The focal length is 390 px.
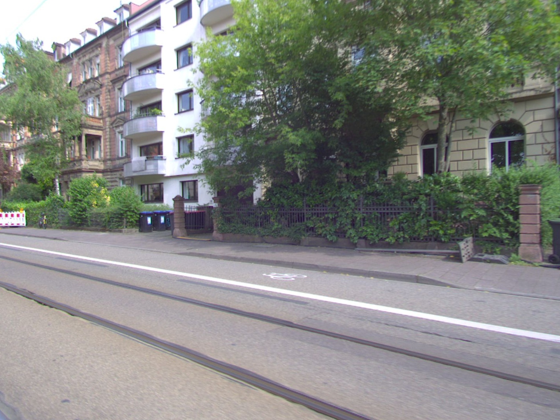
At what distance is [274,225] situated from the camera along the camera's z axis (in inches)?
533

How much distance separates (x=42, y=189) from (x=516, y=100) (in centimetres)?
3885

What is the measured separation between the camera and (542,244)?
896 cm

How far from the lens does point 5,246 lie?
14917 millimetres

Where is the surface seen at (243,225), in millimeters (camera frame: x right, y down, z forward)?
(-1354, 547, 14456)

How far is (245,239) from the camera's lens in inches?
562

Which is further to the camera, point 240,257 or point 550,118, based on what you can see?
point 550,118

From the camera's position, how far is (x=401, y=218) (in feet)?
35.6

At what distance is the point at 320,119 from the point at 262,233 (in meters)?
4.41

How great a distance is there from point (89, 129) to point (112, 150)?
251cm

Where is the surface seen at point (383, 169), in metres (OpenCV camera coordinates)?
(2.95, -1.13, 11.41)

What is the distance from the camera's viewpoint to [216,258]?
37.1 feet

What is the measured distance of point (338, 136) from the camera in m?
12.8

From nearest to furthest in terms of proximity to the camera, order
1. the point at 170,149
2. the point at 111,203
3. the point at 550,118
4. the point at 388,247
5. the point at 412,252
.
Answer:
the point at 412,252
the point at 388,247
the point at 550,118
the point at 111,203
the point at 170,149

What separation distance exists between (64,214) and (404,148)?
22520 mm

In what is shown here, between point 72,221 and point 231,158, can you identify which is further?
point 72,221

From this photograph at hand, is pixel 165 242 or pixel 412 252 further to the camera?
pixel 165 242

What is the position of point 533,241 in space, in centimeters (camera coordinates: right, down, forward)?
(552, 67, 892)

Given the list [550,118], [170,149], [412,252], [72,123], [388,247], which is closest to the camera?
[412,252]

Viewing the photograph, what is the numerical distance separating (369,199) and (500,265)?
3.70m

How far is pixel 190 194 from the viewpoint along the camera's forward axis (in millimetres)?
27684

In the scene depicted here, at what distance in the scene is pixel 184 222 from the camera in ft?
55.2

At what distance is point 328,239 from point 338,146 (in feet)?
9.12
